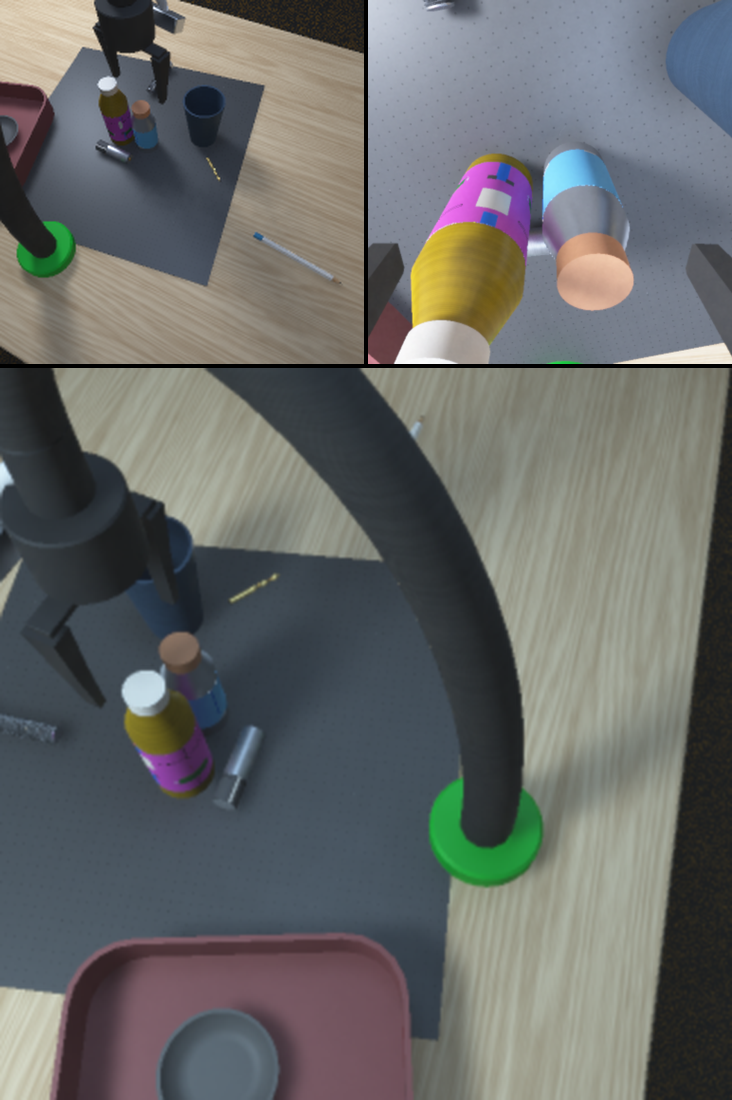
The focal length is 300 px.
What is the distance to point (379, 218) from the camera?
23.3 cm

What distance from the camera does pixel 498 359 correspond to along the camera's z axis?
0.312m

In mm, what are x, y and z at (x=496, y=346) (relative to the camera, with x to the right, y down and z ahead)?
(-54, 164, 303)

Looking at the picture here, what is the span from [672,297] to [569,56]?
0.223 metres

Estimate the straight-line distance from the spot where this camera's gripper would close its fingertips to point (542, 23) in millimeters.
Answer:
137

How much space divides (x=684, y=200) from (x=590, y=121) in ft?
0.311

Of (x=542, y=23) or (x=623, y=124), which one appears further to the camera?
(x=623, y=124)

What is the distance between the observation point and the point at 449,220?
14.0cm

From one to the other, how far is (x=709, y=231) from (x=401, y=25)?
25.6cm

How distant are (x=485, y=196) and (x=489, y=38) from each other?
0.094m

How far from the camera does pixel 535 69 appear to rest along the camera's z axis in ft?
0.606

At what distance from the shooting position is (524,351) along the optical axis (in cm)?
30.6

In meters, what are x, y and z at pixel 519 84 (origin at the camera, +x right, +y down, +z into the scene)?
(-0.019, -0.061, 0.189)

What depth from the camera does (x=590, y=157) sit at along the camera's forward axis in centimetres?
18.3

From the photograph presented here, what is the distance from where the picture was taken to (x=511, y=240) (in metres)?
0.138

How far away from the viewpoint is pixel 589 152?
192mm

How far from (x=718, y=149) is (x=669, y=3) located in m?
0.099

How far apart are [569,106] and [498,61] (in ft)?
0.169

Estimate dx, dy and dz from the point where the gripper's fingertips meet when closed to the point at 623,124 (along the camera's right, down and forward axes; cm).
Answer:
(5.0, -6.2, 10.2)

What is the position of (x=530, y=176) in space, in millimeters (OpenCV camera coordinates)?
(-14, -4, 215)

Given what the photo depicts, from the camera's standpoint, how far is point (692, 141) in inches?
8.14
